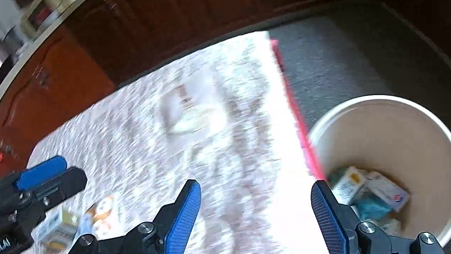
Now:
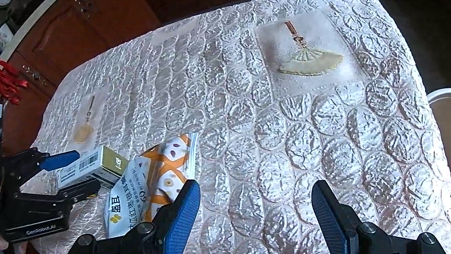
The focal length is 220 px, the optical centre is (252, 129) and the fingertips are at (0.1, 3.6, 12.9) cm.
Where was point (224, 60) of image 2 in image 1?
[137, 129]
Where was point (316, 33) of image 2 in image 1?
[200, 91]
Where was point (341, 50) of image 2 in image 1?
[216, 102]
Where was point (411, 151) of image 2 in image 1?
[261, 183]
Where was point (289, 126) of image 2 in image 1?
[175, 178]
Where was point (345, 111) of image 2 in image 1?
[213, 157]
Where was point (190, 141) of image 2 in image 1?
[113, 198]
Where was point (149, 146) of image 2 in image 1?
[91, 205]
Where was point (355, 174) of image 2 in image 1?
[217, 208]
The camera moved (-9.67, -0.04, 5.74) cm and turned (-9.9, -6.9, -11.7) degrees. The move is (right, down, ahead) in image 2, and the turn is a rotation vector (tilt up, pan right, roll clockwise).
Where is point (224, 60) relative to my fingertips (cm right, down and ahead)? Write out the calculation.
Same point in image 1: (137, 129)
Lens distortion: too large to triangulate
Depth by eye ≈ 25.7 cm
Right of the camera ≈ -3.4 cm
Down from the camera ≈ -8.5 cm
From the fingertips = (right, down, depth) - fingertips = (-3.4, -8.5, 25.7) - (0.1, 3.6, 12.9) = (-3.5, -12.1, 12.8) cm
Would the fingertips close on that exact spot? no
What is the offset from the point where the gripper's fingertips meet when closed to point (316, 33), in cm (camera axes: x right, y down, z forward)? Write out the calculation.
Same point in image 1: (200, 91)
Lens distortion: too large to triangulate
Depth by eye ≈ 23.5 cm
Right of the camera ≈ 7.6 cm
Down from the camera ≈ -11.4 cm
From the fingertips = (right, down, depth) - fingertips = (7.6, -11.4, 23.5) - (0.1, 3.6, 12.9) = (7.5, -15.0, 10.6) cm
Would the fingertips close on that exact spot? no
